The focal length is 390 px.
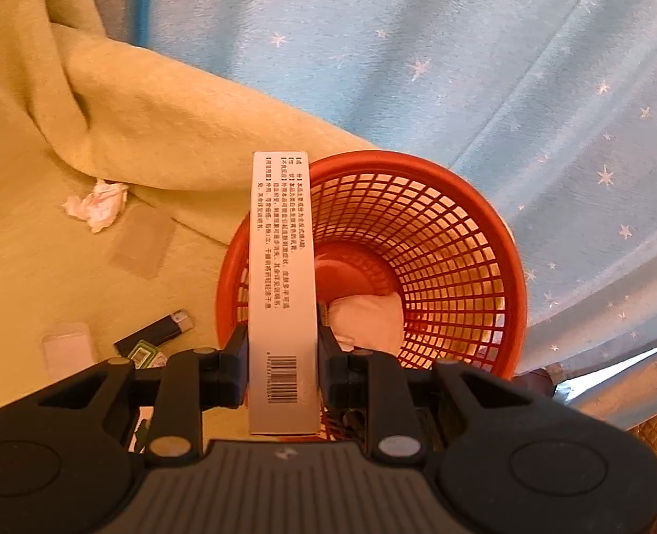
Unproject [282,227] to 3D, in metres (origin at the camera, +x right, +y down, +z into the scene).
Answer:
(-0.018, -0.015, 0.152)

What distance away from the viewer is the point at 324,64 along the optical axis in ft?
1.284

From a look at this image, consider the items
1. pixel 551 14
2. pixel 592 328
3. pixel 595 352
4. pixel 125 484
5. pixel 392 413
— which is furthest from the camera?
pixel 595 352

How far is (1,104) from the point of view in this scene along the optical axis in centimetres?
23.5

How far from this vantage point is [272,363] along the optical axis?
0.444ft

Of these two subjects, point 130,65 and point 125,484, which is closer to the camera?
point 125,484

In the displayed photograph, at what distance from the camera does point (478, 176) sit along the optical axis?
1.777 ft

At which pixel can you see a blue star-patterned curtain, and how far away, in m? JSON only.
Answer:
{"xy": [453, 38], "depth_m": 0.326}

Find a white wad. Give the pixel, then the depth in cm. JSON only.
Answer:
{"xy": [367, 321], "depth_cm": 38.2}

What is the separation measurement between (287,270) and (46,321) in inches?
12.59

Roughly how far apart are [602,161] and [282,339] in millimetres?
510

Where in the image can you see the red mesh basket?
(453, 242)

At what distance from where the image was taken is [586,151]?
1.411 ft

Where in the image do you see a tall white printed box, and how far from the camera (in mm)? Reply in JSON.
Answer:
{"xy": [280, 274], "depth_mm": 146}

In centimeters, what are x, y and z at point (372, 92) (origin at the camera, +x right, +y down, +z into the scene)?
(5.3, -19.7, 41.1)

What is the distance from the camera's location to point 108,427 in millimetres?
65

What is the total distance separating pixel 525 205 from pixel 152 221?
20.65 inches

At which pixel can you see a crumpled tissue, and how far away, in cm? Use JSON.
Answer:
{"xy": [99, 206], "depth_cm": 36.9}

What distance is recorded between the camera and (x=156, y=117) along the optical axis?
1.041ft

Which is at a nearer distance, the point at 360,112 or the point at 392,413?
the point at 392,413

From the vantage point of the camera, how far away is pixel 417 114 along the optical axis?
417mm

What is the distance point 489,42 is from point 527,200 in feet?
0.931
